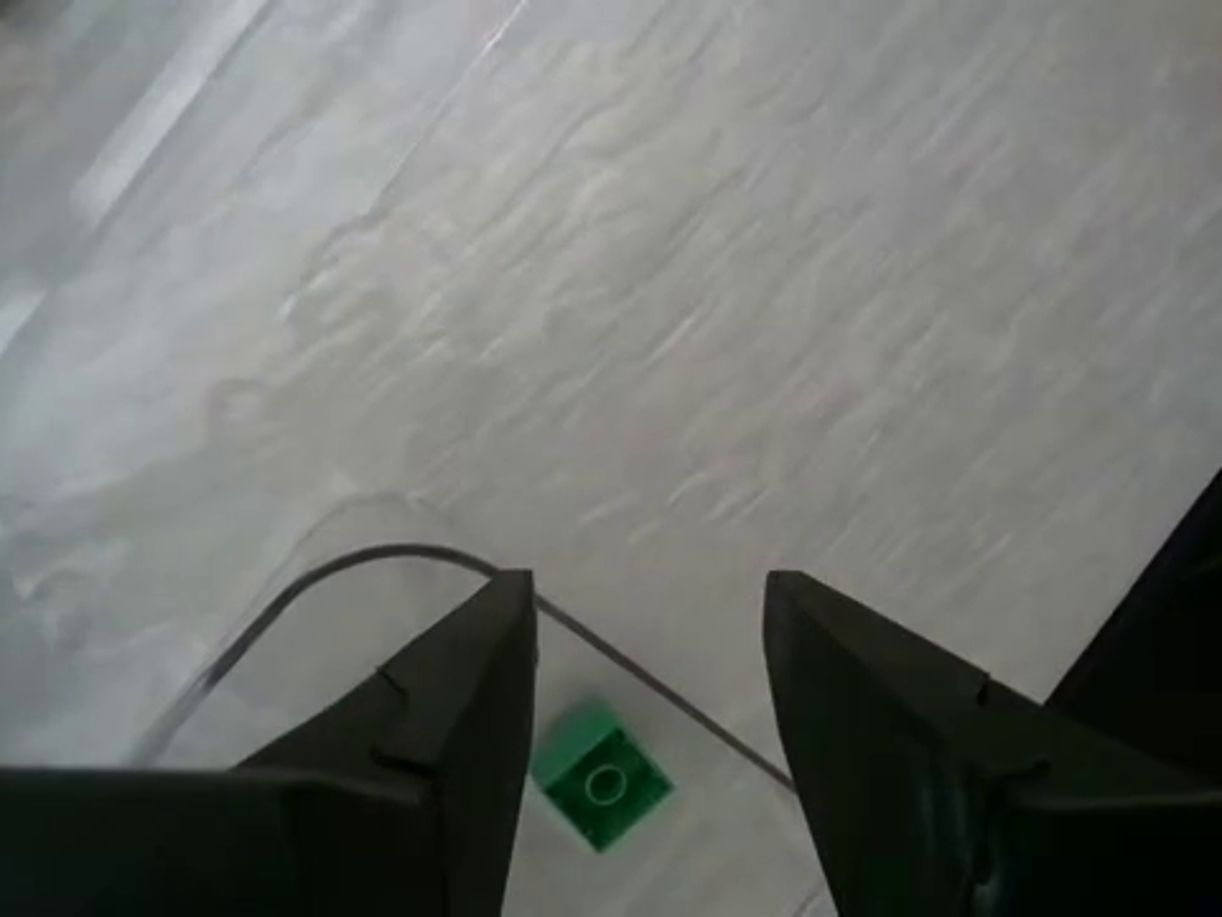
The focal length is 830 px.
- Please work out how wide the small green block seen at [602, 780] is. No need to be exact. Spell it out.
- thirty-four millimetres
- Depth to the small green block seen at [602, 780], please. No need to be exact. Spell it out.
- two hundred seventy-six millimetres
